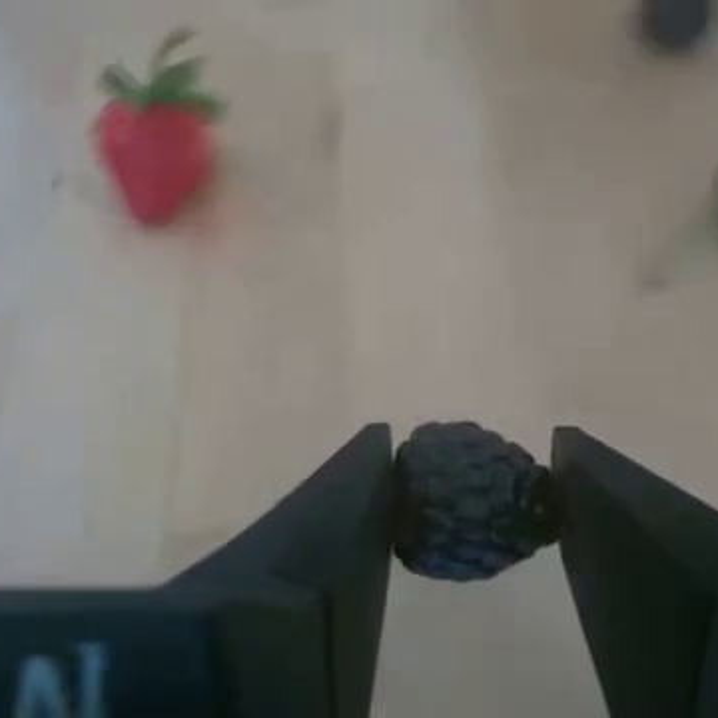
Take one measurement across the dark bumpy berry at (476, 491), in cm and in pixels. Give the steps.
Actual span ≈ 2.5 cm
Endpoints: (476, 423), (476, 579)
Span in pixels = 579 − 423 = 156 px
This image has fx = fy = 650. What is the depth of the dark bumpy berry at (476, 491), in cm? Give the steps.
Distance from the camera = focal length × actual span ÷ span in pixels = 650 × 2.5 ÷ 156 = 10.4 cm
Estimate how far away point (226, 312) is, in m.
0.18
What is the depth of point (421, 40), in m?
0.23
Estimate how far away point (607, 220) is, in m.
0.19
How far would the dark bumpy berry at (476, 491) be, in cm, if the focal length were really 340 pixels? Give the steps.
Distance from the camera = focal length × actual span ÷ span in pixels = 340 × 2.5 ÷ 156 = 5.4 cm
